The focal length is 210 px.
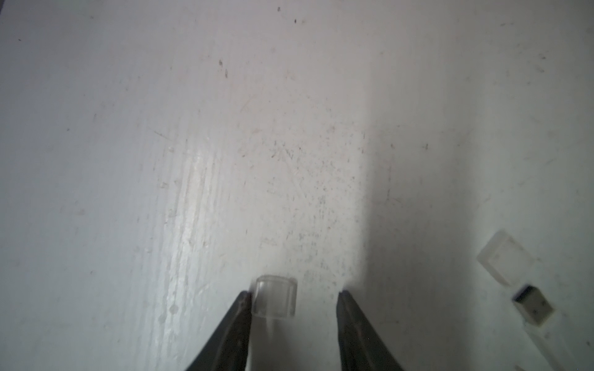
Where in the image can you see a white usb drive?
(546,334)

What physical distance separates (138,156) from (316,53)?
4.09 inches

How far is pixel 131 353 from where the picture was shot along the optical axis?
0.093m

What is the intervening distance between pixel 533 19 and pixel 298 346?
8.51 inches

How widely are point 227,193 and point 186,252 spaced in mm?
32

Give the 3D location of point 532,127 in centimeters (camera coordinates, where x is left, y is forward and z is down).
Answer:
(-13.2, 11.6, -2.9)

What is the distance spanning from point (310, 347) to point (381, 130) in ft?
0.348

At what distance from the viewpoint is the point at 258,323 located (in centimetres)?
9.7

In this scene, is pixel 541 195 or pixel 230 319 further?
pixel 541 195

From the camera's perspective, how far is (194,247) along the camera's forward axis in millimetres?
99

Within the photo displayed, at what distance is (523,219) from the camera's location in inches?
4.33

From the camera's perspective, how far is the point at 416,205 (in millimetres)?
108

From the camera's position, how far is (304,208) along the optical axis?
104 mm

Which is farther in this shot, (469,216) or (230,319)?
(469,216)

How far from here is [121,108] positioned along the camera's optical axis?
10.4 cm

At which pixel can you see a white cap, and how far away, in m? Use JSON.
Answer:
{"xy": [504, 259], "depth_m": 0.106}

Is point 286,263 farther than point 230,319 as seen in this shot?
Yes

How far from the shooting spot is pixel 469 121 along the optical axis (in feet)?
0.375

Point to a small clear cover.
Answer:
(276, 296)

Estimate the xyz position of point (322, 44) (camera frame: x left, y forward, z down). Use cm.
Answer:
(-1.5, 11.4, -7.1)
